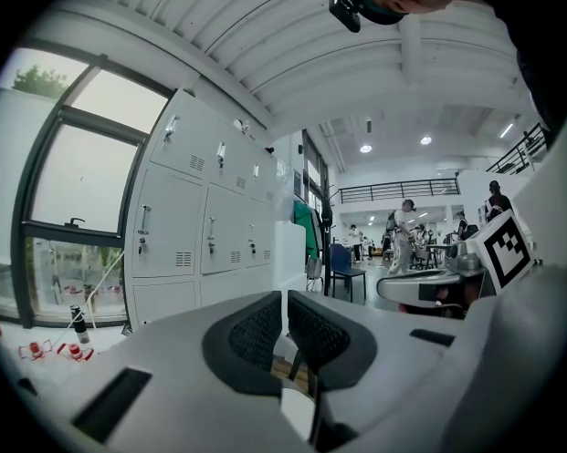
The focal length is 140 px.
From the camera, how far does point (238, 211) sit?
2.634 feet

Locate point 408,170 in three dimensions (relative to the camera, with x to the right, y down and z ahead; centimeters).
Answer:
(601.7, -267.0, 501.6)

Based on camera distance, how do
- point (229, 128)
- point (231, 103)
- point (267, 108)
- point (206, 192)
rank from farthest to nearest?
1. point (267, 108)
2. point (231, 103)
3. point (229, 128)
4. point (206, 192)

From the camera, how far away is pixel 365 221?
5.88 meters

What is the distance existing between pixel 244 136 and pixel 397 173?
24.727 ft

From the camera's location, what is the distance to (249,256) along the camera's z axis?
86.6 cm

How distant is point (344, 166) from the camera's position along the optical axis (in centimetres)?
612.4

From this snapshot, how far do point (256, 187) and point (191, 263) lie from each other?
63.3 cm

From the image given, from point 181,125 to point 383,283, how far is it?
2.919 feet

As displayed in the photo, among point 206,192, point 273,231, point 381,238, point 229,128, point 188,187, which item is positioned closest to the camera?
point 188,187

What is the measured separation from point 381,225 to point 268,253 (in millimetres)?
6475

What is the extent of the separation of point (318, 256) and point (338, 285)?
41.60 inches

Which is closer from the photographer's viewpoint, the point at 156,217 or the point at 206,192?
the point at 156,217

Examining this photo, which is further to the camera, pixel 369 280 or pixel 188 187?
pixel 369 280

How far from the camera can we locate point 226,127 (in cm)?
70.7

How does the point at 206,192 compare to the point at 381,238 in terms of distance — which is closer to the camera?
the point at 206,192

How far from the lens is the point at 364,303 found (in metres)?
1.63

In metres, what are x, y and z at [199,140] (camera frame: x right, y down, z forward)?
(-0.426, -0.434, 0.568)

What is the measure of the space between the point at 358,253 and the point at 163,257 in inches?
221.90

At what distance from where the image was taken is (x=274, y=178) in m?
1.13

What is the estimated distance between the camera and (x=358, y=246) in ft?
16.25

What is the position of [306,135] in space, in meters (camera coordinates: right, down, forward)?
(0.780, -3.127, 4.176)

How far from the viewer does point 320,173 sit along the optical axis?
16.463 feet
